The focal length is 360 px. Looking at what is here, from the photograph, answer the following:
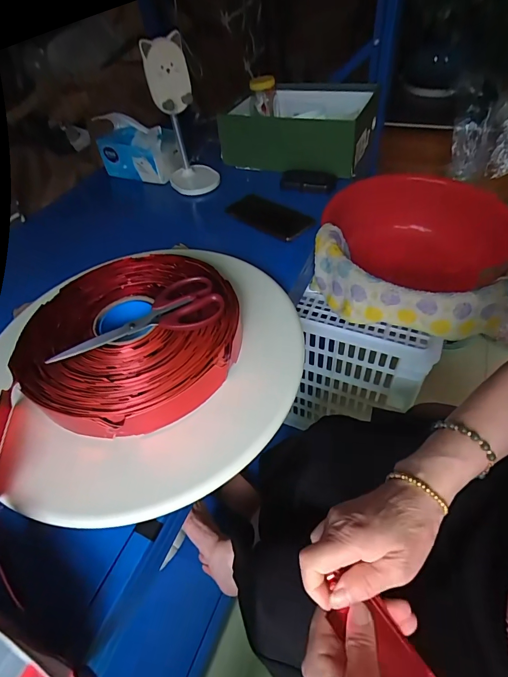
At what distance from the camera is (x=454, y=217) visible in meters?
0.683

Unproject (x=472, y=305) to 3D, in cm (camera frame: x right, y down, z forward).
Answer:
(30.8, -4.7, 50.8)

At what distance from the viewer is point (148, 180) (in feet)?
2.744

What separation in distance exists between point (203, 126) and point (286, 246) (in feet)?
2.546

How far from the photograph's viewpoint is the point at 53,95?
1194 millimetres

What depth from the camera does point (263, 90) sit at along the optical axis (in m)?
0.857

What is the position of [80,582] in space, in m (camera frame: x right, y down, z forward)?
(-0.157, 0.221, 0.326)

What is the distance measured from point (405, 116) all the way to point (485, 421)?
1629 millimetres

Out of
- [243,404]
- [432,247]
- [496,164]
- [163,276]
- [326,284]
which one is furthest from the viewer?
[496,164]

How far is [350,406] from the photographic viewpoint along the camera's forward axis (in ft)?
2.666

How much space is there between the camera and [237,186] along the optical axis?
76.0 cm

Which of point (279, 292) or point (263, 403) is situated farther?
point (279, 292)

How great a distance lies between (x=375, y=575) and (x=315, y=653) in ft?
0.230

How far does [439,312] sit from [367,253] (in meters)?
0.275

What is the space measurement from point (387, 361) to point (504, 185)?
0.929 meters

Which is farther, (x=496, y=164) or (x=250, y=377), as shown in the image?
(x=496, y=164)

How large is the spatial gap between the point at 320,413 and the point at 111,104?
113.8cm

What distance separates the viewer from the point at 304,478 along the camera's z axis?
0.484 meters

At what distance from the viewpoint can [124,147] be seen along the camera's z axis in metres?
0.800

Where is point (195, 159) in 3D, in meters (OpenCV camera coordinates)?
(-0.137, -0.420, 0.844)

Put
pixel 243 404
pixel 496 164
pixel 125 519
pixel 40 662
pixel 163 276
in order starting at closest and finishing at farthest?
pixel 40 662 → pixel 125 519 → pixel 243 404 → pixel 163 276 → pixel 496 164

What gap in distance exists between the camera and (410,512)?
27.6 cm

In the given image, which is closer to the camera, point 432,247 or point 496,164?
point 432,247
